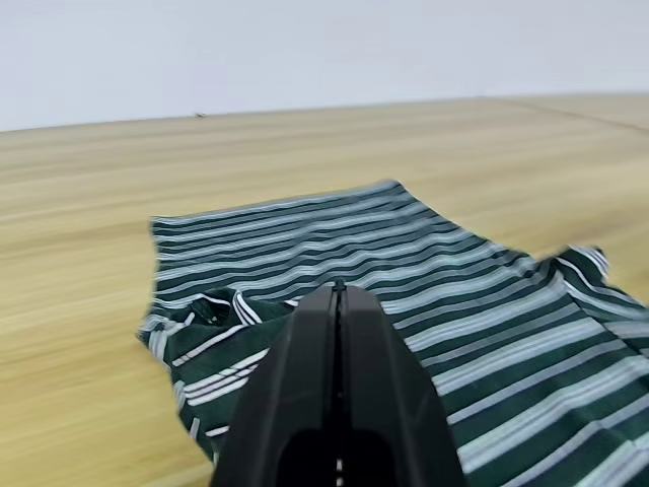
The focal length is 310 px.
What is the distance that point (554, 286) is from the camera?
0.813ft

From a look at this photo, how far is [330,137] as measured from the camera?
559 mm

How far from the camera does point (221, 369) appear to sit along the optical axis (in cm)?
18.0

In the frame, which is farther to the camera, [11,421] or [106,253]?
[106,253]

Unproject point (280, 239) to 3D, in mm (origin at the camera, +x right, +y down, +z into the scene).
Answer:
(-47, -22, 294)

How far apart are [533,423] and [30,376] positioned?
287 mm

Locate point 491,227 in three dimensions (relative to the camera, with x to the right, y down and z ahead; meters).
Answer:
(0.173, -0.038, 0.328)

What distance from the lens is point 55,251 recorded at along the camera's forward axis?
0.28m

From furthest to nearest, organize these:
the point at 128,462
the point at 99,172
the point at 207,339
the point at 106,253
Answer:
the point at 99,172, the point at 106,253, the point at 207,339, the point at 128,462

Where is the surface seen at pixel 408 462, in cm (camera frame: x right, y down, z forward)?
(1.2, 3.1, 4.7)

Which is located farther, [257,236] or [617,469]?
[257,236]

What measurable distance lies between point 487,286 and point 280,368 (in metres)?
0.23

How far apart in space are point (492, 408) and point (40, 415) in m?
0.24

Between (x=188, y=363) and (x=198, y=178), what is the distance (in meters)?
0.30

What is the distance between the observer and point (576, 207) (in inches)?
14.70

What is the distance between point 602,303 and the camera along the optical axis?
0.775 ft

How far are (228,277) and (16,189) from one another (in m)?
0.33

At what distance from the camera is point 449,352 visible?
7.76 inches

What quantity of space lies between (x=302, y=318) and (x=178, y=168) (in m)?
0.43

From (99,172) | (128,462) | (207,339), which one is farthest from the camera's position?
(99,172)

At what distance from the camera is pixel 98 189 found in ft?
1.22

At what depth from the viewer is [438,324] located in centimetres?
21.3
